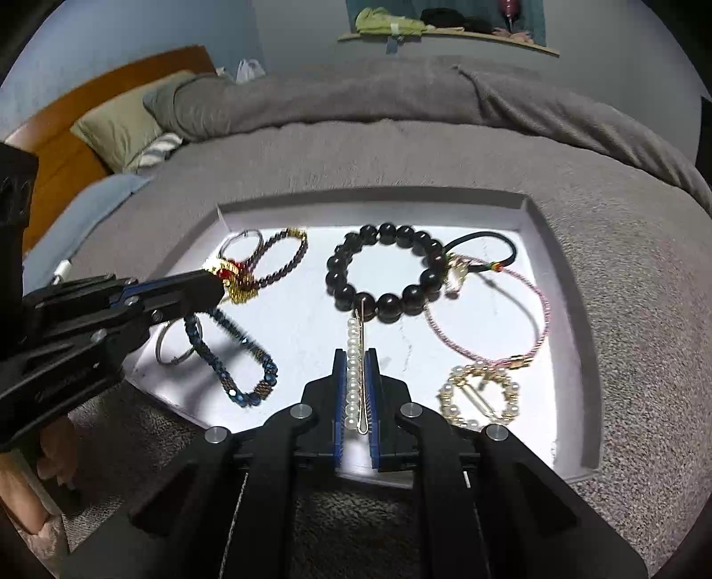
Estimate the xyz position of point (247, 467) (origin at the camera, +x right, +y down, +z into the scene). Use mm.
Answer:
(-29, 48, 61)

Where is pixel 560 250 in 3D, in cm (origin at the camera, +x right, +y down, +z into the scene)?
(12.1, -2.5, 12.6)

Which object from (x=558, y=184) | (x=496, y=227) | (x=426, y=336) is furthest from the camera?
(x=558, y=184)

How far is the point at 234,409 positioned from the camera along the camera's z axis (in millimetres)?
135

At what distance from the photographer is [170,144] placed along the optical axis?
69.0 centimetres

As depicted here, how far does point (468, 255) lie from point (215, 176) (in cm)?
44.4

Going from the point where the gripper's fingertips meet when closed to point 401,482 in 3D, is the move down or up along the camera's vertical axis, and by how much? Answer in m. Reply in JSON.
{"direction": "down", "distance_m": 0.037}

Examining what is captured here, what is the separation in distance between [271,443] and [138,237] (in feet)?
1.401

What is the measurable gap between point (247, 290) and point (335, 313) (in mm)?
76

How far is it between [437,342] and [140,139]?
1.141 meters

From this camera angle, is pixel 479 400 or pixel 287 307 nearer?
pixel 479 400

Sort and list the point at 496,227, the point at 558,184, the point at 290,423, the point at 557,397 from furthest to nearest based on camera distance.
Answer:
the point at 558,184 > the point at 496,227 > the point at 557,397 > the point at 290,423

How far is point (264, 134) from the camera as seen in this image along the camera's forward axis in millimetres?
549

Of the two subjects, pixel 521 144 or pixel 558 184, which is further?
pixel 521 144

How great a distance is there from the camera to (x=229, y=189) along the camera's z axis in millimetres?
354

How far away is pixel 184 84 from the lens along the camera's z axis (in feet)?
2.194

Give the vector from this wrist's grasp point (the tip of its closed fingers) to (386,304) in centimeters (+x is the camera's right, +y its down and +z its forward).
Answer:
(1.7, -2.9, 2.5)

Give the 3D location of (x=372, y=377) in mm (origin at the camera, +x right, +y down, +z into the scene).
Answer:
(7, 32, 98)

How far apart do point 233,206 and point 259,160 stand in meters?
0.229

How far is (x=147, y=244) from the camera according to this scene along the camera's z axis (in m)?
0.297

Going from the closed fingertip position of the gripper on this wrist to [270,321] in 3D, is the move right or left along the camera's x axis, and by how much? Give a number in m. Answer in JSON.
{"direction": "left", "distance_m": 0.056}

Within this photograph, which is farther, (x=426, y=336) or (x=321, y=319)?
(x=321, y=319)

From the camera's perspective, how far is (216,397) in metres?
0.141

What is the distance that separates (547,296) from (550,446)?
88 mm

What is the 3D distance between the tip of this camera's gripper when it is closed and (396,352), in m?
0.026

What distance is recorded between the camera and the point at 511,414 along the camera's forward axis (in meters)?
0.104

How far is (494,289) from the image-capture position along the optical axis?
15.6 cm
